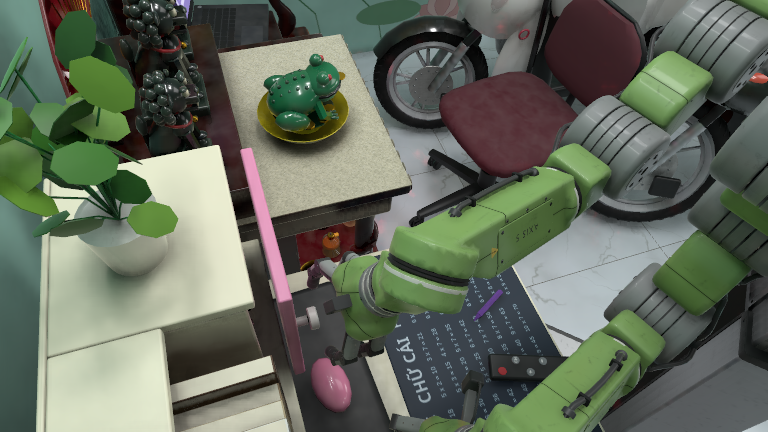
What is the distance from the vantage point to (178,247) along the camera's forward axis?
23.68 inches

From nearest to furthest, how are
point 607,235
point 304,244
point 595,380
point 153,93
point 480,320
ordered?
point 595,380 < point 153,93 < point 480,320 < point 304,244 < point 607,235

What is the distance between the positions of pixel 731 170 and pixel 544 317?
4.894 feet

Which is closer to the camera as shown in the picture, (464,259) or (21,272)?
(464,259)

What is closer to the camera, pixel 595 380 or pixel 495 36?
pixel 595 380

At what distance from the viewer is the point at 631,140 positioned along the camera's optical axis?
59.2 cm

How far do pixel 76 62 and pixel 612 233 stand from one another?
6.567 ft

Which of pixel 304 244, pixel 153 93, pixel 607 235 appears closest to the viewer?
pixel 153 93

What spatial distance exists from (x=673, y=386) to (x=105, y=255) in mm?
859

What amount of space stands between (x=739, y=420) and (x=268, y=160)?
0.882 meters

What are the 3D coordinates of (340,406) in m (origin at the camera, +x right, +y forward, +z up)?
(-0.067, 0.819, -0.292)

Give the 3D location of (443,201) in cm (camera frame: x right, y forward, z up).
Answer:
(21.7, 195.4, 5.3)

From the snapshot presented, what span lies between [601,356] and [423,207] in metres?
1.520

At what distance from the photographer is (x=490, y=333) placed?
958 mm

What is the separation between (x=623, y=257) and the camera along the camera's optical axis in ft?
6.530

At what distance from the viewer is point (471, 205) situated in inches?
20.78

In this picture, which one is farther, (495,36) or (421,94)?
(421,94)

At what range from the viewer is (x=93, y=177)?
0.389m

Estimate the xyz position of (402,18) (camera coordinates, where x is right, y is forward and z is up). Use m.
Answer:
(0.088, 2.543, 0.938)

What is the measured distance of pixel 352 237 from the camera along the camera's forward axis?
1.805 metres

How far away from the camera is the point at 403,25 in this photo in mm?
1989

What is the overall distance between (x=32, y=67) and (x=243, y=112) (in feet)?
1.306

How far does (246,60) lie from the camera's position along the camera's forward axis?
1164mm
